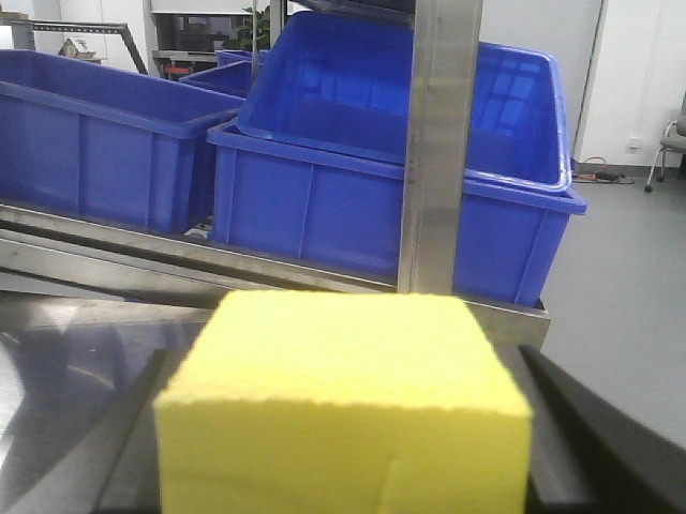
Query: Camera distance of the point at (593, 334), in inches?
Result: 81.3
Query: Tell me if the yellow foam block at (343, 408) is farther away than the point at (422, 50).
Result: no
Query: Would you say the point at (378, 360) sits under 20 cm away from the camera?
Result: yes
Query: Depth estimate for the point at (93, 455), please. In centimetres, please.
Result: 8.1
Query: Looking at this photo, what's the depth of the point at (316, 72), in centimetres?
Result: 92.3
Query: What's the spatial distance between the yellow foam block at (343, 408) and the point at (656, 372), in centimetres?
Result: 210.4
